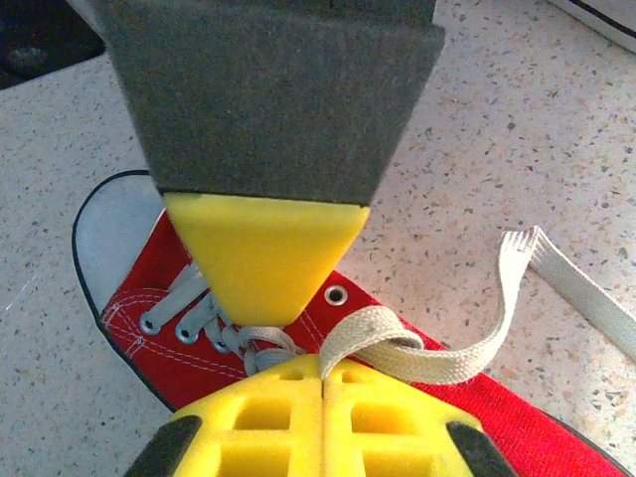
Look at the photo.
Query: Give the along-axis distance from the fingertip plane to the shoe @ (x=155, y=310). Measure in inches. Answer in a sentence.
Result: To be level with the shoe @ (x=155, y=310), the gripper must still advance 2.0 inches.
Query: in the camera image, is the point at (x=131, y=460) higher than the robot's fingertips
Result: No.
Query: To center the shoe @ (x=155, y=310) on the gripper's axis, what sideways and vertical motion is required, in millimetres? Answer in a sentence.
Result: To line the gripper up with the shoe @ (x=155, y=310) in its own frame, it should move 65 millimetres left and 20 millimetres down.
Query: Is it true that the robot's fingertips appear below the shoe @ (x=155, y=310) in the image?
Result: Yes.
